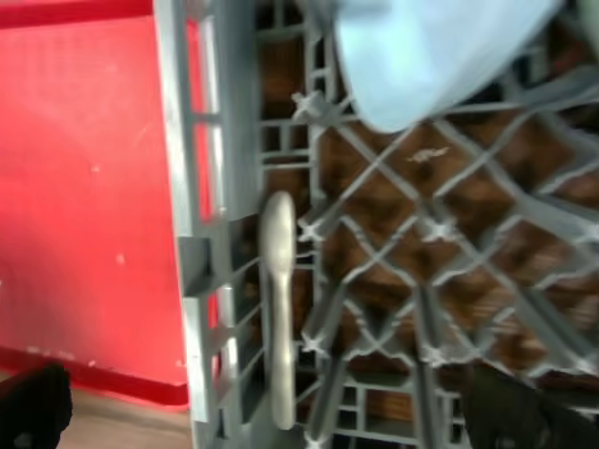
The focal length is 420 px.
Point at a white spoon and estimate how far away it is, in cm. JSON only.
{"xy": [280, 307], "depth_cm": 26.4}
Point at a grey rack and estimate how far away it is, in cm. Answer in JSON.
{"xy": [199, 192], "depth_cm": 19.1}
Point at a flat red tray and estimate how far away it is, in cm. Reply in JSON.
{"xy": [1, 181], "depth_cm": 34.4}
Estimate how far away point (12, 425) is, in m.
0.074
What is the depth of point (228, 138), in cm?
21.5
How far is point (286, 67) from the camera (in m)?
0.255
